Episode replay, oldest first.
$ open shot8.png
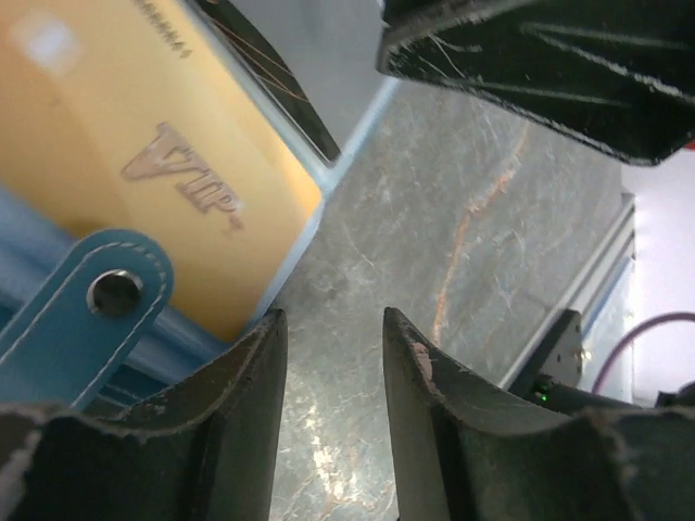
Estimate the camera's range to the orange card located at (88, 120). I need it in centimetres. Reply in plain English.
That's 9.2 cm.

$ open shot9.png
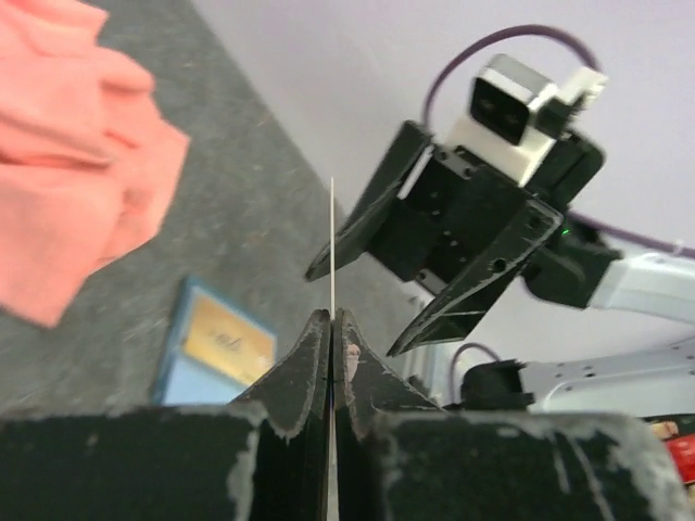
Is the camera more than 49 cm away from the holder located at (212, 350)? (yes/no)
No

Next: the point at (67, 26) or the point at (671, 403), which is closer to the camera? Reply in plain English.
Looks like the point at (67, 26).

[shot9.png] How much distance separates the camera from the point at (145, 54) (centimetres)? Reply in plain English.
The depth is 51.1 cm.

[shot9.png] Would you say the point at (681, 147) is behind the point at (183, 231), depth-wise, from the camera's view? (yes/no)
Yes

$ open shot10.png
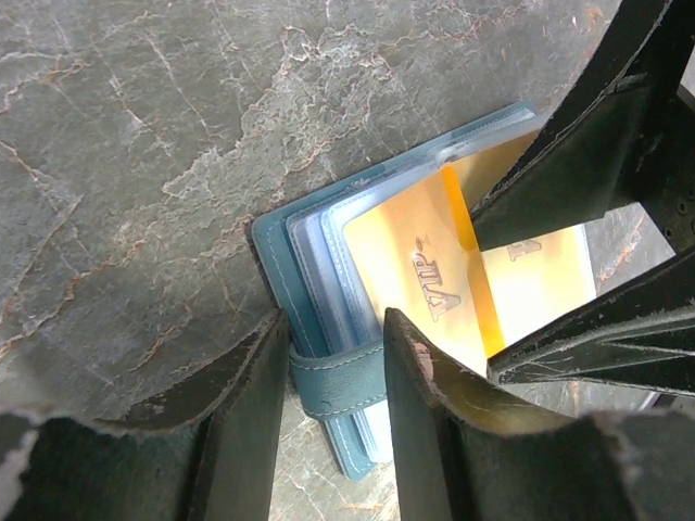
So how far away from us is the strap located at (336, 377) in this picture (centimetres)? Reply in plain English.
The strap located at (336, 377) sits about 14.7 cm away.

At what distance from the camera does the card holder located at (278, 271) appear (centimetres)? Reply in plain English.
Approximately 14.7 cm.

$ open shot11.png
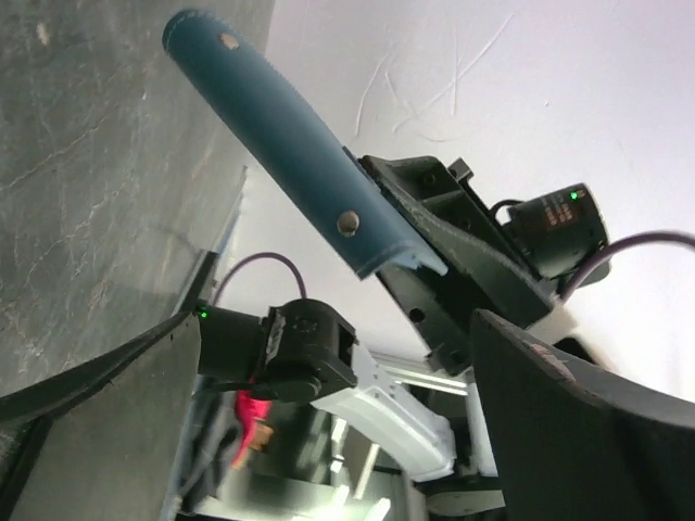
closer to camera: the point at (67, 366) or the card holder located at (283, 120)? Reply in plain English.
Going with the card holder located at (283, 120).

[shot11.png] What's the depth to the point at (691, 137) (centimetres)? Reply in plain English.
I'd say 62.7 cm.

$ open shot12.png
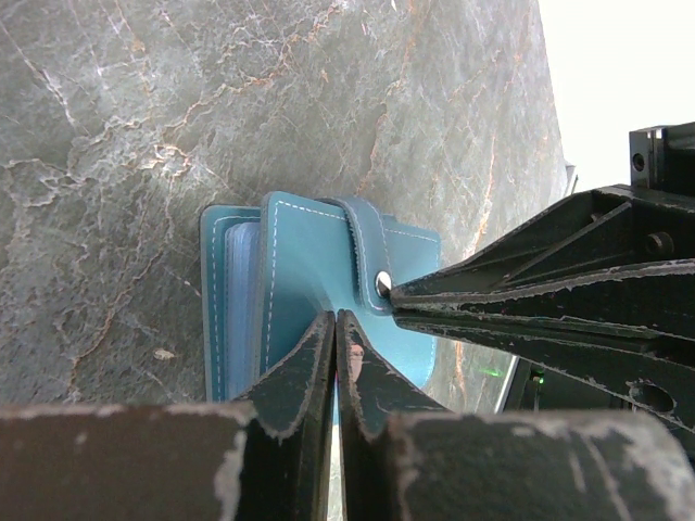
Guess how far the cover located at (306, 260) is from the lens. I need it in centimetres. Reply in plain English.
14.3 cm, roughly.

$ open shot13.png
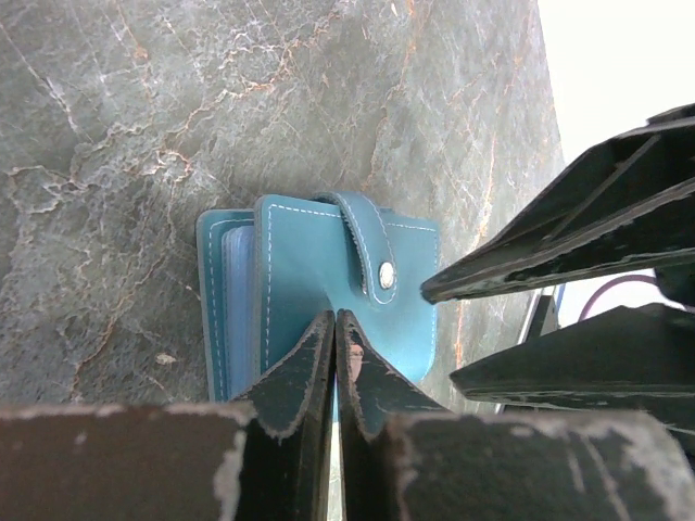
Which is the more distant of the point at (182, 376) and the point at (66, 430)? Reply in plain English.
The point at (182, 376) is further away.

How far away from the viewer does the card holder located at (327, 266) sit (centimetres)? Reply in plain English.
Somewhere near 15.1 cm.

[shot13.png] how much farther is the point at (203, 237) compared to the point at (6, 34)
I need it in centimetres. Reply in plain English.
The point at (203, 237) sits 3.8 cm further back.

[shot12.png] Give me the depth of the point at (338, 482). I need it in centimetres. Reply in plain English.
It's about 18.7 cm away.

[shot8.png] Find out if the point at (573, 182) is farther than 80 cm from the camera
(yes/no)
No

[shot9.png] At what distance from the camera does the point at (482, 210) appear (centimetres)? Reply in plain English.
Depth: 30.2 cm.

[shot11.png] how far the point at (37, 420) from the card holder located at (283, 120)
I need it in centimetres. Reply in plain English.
The distance is about 9.9 cm.

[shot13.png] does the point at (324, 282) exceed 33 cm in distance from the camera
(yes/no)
No

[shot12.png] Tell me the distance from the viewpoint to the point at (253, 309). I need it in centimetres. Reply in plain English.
That's 13.1 cm.

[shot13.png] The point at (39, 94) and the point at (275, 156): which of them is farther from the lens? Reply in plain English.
The point at (275, 156), by depth.

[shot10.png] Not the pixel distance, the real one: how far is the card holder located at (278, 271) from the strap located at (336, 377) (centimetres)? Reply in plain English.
About 3.8 cm, straight-line.

